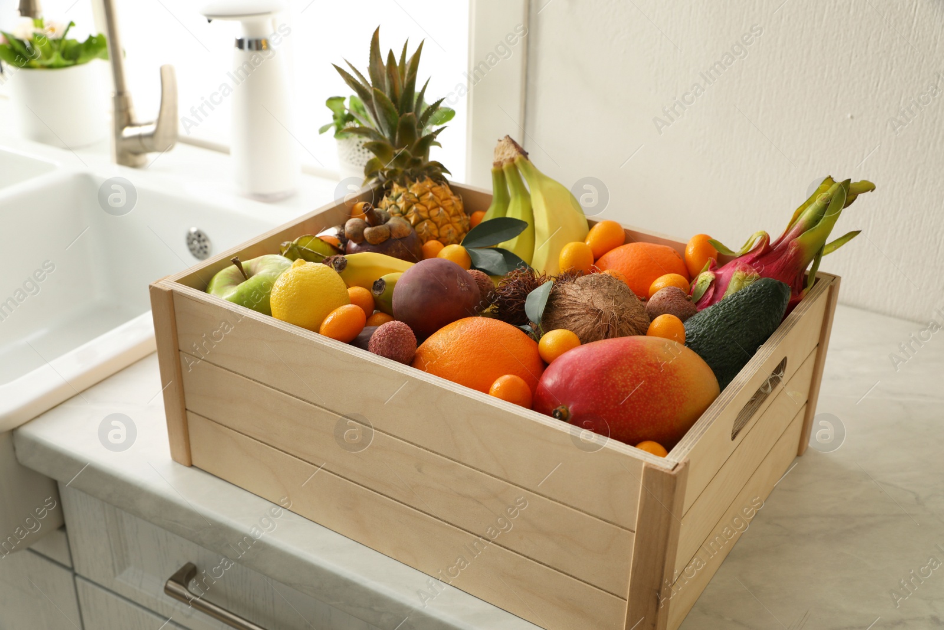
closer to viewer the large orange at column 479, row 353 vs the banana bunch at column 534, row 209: large orange
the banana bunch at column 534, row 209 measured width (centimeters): 7.6
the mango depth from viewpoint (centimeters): 80.3
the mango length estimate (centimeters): 11.9
